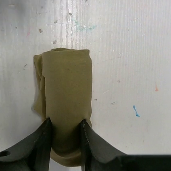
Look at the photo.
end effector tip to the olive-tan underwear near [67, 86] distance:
4.4 cm
